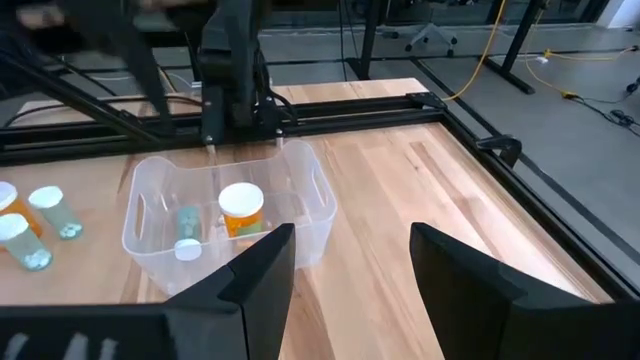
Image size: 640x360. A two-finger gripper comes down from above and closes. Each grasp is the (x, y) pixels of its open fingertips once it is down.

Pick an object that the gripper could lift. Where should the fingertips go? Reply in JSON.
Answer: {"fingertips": [[254, 234], [260, 274]]}

